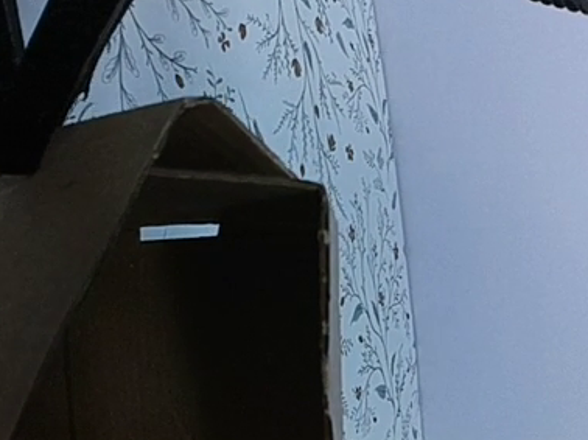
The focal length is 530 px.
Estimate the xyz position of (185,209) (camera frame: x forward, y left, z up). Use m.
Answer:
(0.146, 0.030, 0.003)

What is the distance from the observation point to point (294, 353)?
13.4 centimetres

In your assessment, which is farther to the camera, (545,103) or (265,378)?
(545,103)

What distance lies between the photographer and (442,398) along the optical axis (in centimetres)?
59.8

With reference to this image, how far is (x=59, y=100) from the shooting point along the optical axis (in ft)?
0.266

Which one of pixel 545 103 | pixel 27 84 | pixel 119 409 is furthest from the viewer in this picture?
pixel 545 103

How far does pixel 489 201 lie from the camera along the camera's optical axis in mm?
561

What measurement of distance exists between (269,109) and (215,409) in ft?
0.802

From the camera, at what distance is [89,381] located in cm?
16.7

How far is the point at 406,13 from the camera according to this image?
586 mm

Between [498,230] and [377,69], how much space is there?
8.93 inches

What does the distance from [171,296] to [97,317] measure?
33 mm

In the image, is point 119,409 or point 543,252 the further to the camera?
point 543,252

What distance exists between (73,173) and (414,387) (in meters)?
0.572

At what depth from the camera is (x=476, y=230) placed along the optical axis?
570 mm

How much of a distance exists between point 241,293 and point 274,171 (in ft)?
0.122

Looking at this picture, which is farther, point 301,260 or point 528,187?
point 528,187

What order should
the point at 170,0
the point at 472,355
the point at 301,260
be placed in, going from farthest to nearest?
the point at 472,355 → the point at 170,0 → the point at 301,260

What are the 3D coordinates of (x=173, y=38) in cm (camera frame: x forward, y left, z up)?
(26.7, 6.4, 9.7)

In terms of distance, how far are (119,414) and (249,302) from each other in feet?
0.212

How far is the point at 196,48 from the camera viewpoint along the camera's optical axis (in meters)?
0.284

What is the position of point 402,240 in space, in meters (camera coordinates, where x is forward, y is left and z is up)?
(0.592, -0.122, -0.023)

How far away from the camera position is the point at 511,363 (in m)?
0.559
